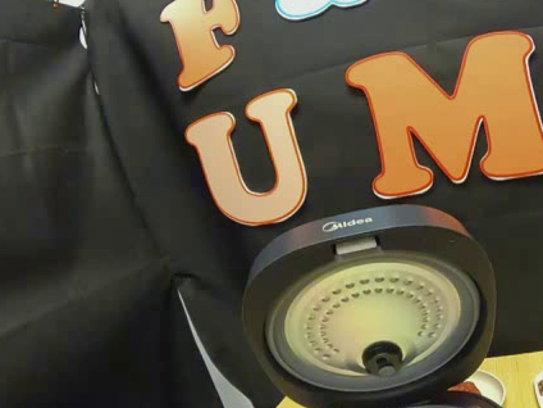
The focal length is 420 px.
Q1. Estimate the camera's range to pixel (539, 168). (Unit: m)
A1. about 0.604 metres

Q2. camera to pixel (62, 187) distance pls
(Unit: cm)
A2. about 92.3 centimetres

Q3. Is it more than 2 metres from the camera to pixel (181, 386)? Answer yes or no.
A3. no

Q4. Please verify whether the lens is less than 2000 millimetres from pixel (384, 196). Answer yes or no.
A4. yes

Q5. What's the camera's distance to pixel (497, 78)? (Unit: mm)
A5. about 622 millimetres

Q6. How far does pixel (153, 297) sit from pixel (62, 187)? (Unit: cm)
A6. about 41.1 centimetres

